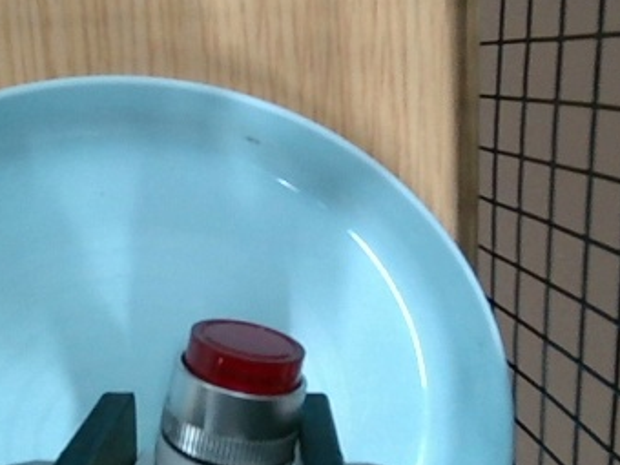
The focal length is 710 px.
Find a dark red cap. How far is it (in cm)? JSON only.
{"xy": [239, 356], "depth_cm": 13.3}
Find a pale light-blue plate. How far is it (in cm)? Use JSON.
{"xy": [17, 256], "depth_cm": 16.3}
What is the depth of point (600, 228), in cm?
36.1
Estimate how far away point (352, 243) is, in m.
0.168
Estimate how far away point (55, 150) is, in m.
0.155
